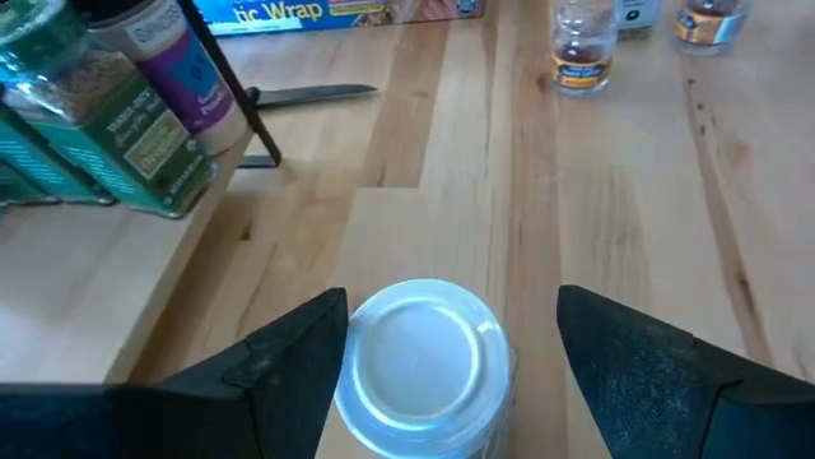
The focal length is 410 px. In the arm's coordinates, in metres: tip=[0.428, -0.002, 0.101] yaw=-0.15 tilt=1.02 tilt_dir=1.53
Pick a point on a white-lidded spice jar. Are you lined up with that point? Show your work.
White-lidded spice jar: at (420, 364)
Spot straight below the gripper: (448, 305)
Gap right in the picture ≈ -0.007 m
Gap up in the picture ≈ -0.017 m
Picture right, in the arm's axes = (cos(yaw), sin(yaw)) = (cos(-0.15), sin(-0.15)) = (0.989, -0.149)
Picture up, in the arm's axes = (-sin(yaw), cos(yaw)) = (0.149, 0.989)
Move = gap right × picture right + gap up × picture up = -0.007 × (0.989, -0.149) + (-0.017) × (0.149, 0.989) = (-0.009, -0.016) m
Goal = tip + move = (0.428, -0.002) + (-0.009, -0.016) = (0.419, -0.018) m
Distance to move = √((-0.009)² + (-0.016)²) = 0.018 m
Lined up (within 0.02 m)? 0.018 < 0.02, so yes
